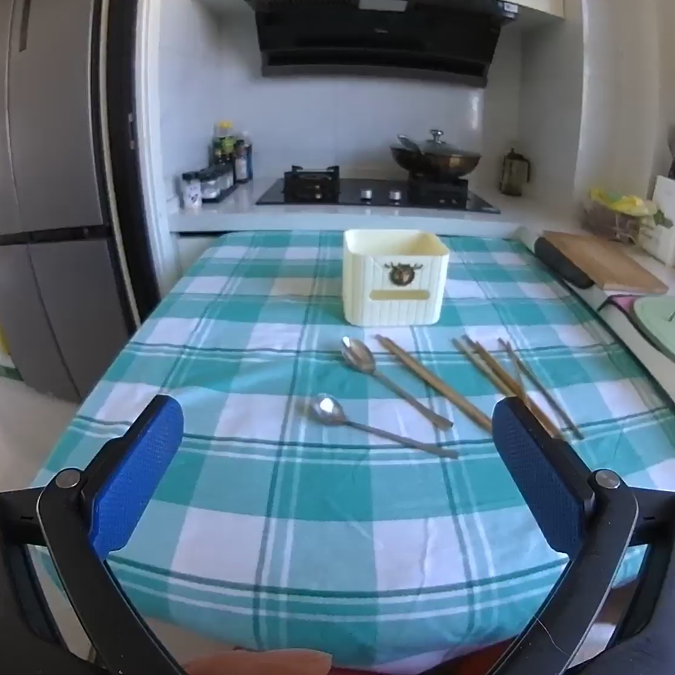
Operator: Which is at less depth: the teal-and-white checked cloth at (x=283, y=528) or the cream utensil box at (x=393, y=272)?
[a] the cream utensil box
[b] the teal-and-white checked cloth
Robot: b
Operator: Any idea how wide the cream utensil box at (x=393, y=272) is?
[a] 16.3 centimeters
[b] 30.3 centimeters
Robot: a
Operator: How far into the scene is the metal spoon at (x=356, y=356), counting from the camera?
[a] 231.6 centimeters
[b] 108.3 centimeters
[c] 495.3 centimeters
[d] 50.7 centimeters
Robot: d
